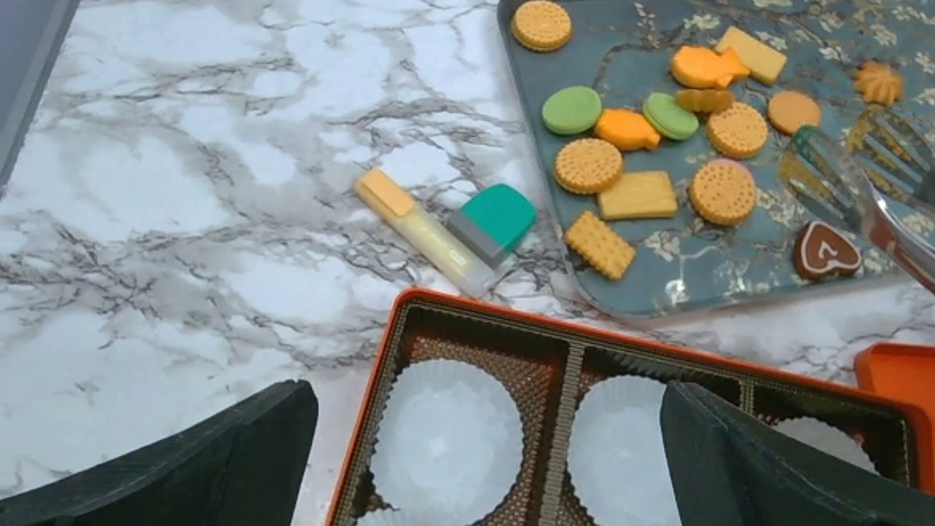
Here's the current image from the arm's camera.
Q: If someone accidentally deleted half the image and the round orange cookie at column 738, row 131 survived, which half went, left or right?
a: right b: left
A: b: left
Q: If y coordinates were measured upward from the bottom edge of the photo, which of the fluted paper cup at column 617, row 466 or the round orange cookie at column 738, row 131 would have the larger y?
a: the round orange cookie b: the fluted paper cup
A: a: the round orange cookie
